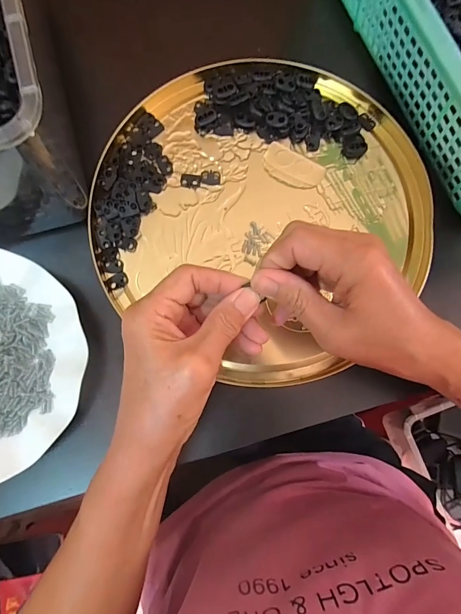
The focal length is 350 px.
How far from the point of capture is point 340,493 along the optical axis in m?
0.333

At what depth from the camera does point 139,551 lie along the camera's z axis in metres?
0.240

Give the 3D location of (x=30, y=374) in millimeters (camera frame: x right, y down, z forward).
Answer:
(-163, 55, 287)

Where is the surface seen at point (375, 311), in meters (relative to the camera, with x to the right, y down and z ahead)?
(0.082, 0.002, 0.198)

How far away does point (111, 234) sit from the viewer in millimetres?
310

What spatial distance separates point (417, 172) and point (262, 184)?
140 mm

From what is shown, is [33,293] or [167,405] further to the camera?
[33,293]

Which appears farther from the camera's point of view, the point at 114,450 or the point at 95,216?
the point at 95,216

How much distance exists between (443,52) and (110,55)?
310 millimetres

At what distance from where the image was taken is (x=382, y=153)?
0.332 metres

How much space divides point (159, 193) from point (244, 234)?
86 millimetres

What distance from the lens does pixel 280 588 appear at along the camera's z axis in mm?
227

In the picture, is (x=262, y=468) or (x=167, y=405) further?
(x=262, y=468)

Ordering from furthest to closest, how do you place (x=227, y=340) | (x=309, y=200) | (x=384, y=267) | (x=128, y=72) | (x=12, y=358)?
(x=128, y=72)
(x=309, y=200)
(x=12, y=358)
(x=227, y=340)
(x=384, y=267)

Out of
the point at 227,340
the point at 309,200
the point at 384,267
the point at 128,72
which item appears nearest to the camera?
the point at 384,267

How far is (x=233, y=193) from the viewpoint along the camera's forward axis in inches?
12.75

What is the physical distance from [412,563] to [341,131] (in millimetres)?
342

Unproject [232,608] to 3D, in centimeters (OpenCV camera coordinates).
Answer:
(0.1, 18.5, 21.5)

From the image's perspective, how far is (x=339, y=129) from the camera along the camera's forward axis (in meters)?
0.329

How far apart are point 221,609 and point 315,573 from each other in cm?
6.4

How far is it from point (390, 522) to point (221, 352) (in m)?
0.197

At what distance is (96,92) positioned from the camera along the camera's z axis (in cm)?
36.0

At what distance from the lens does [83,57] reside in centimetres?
35.1
